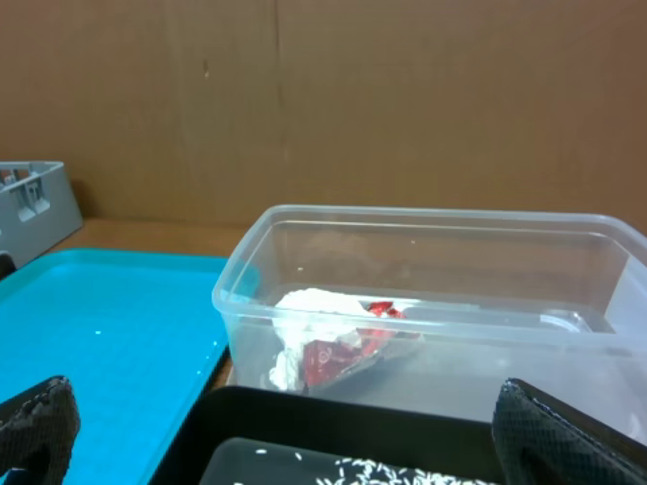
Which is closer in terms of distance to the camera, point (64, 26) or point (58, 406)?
point (58, 406)

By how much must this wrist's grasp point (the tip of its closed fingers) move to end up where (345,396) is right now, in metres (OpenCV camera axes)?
(0.023, 0.069, 0.202)

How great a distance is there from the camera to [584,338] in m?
0.26

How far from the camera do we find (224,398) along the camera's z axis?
11.58 inches

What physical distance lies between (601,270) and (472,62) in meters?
0.27

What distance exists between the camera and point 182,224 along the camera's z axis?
67.8 centimetres

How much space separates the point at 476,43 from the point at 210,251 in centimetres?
41.4

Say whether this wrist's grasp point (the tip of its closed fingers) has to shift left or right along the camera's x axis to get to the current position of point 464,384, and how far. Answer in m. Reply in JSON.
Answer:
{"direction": "right", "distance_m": 0.095}

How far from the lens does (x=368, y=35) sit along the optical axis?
20.66 inches

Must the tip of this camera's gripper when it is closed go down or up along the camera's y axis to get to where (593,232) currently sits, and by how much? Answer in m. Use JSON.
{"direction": "up", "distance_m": 0.043}

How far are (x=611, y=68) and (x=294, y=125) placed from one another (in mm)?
365

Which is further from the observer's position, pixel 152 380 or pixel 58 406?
pixel 152 380

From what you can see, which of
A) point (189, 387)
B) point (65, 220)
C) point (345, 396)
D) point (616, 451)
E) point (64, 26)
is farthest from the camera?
point (65, 220)

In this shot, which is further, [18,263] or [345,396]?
[18,263]

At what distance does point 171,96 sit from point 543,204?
51.7 cm

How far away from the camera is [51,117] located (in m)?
0.64

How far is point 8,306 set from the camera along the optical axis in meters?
0.45

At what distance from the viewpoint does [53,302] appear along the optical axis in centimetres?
46.3

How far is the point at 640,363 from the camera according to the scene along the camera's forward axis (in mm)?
258

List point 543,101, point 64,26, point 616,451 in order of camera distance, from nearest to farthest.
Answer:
point 616,451
point 543,101
point 64,26

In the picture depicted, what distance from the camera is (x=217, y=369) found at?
37.0 cm

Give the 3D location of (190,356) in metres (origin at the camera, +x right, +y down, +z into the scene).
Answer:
(-0.120, 0.102, 0.384)

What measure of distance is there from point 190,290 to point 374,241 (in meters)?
0.21

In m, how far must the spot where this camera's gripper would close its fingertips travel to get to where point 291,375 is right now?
0.22

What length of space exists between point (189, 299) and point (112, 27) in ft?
1.28

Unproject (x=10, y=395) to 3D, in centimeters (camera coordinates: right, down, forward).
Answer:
(-26.0, 12.7, 33.8)

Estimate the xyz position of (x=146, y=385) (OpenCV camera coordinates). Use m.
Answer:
(-0.147, 0.119, 0.351)
